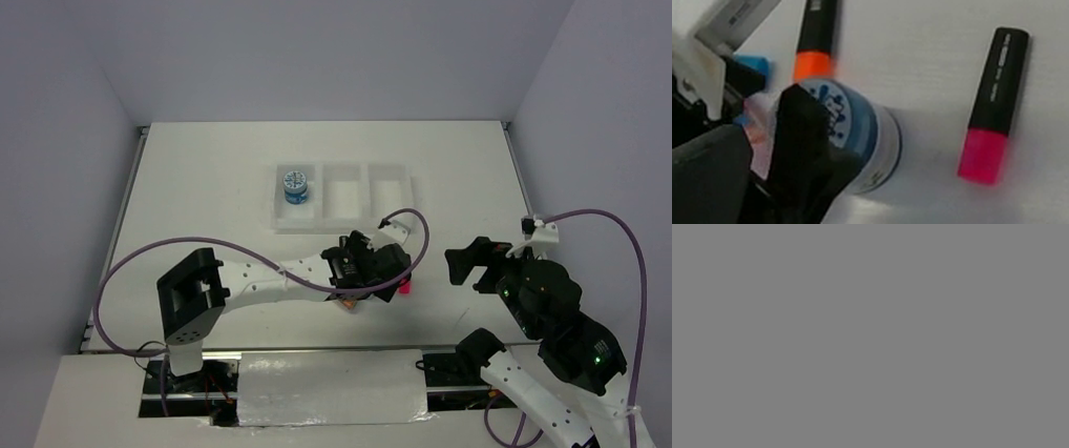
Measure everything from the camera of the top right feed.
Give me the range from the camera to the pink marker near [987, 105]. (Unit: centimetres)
About 41.6 centimetres

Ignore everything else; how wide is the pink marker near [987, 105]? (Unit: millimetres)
About 26 millimetres

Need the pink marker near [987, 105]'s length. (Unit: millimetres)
About 105 millimetres

